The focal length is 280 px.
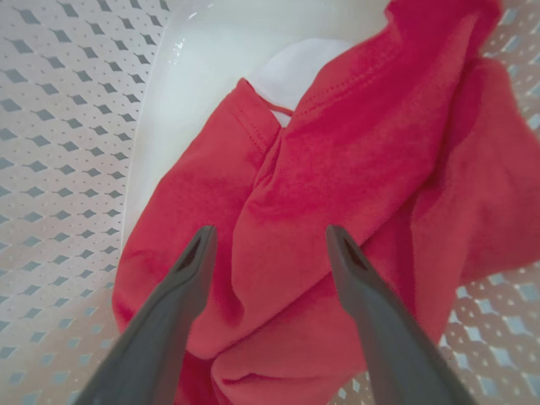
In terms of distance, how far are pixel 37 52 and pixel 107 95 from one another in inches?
1.61

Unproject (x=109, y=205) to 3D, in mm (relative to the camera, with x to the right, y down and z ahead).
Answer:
(-102, 2, 176)

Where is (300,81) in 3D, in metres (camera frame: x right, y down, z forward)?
(0.020, -0.076, 0.170)

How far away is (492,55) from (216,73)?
6.06 inches

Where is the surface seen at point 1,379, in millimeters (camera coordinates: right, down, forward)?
(-122, 81, 120)

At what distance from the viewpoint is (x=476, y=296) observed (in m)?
0.107

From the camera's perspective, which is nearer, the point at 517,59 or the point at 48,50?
the point at 517,59

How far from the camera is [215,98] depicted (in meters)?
0.185

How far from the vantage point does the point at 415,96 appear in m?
0.116

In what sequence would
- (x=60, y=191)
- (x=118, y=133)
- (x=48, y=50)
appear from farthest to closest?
(x=118, y=133) > (x=60, y=191) > (x=48, y=50)

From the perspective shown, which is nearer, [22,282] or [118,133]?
[22,282]

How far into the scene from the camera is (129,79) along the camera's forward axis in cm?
16.3

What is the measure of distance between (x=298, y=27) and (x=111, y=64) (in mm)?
112

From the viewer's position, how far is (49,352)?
0.143 metres

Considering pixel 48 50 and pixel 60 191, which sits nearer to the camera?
pixel 48 50

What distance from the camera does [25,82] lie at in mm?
113

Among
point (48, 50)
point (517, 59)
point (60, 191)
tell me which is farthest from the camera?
point (60, 191)

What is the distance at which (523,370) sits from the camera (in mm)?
81

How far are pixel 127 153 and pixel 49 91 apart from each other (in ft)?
0.199

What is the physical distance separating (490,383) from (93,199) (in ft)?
0.682

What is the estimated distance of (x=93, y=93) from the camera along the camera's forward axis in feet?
0.474

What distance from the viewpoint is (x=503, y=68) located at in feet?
0.330

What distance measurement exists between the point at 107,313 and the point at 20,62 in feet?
0.498
